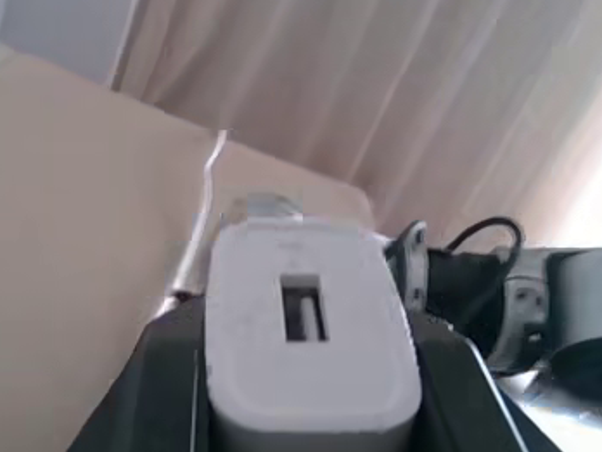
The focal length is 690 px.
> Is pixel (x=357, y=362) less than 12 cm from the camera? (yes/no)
Yes.
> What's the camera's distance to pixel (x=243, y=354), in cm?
7.3 cm.
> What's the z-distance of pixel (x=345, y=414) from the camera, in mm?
67 mm.
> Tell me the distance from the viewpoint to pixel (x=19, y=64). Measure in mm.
691 mm.
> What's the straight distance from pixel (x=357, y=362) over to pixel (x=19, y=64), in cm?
71.0 cm.
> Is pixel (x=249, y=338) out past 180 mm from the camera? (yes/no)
No.
